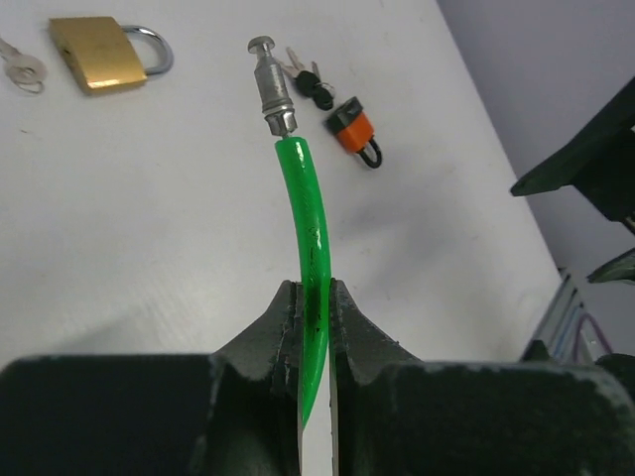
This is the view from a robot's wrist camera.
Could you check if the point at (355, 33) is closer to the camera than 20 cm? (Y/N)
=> N
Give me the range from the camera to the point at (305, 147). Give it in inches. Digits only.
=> 5.3
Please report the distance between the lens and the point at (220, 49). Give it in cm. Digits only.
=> 32.7
